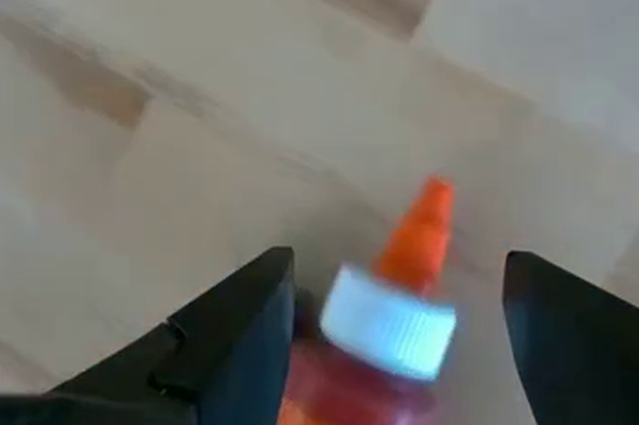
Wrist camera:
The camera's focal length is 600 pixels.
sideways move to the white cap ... 4 millimetres left
